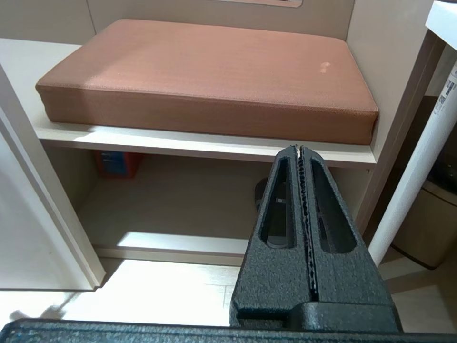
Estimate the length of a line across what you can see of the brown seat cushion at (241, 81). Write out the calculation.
Actual span ≈ 65.9 cm
Opposite edges: (54, 67), (369, 91)
Span in pixels = √((369 - 54)² + (91 - 67)²) = 316 px
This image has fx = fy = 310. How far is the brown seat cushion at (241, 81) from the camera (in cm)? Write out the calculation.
Distance = focal length · actual span / span in pixels = 310 · 65.9 / 316 = 64.6 cm
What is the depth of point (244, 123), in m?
0.627
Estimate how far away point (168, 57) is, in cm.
69.9
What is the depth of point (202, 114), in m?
0.616
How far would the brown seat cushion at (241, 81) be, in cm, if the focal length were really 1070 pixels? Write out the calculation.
Distance = focal length · actual span / span in pixels = 1070 · 65.9 / 316 = 223.1 cm
